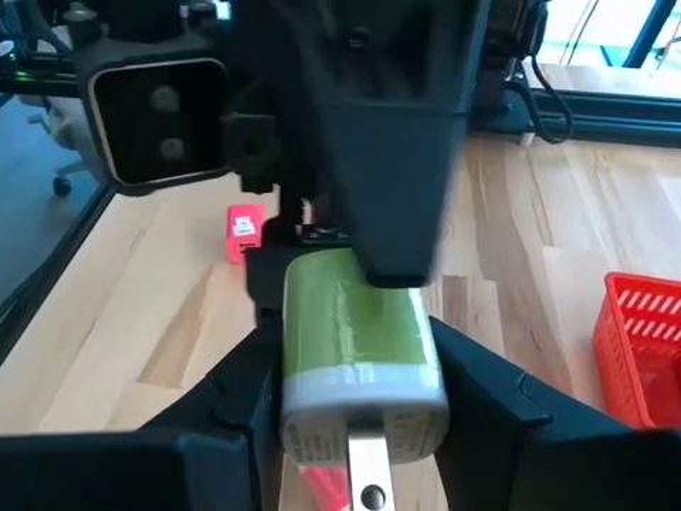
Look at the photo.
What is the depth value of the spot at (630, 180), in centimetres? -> 48.2 cm
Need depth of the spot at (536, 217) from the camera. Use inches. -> 17.4 in
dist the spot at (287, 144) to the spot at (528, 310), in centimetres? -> 28.7 cm
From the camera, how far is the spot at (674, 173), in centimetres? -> 49.3 cm
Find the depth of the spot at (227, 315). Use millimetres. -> 355 mm
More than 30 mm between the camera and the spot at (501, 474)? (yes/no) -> yes
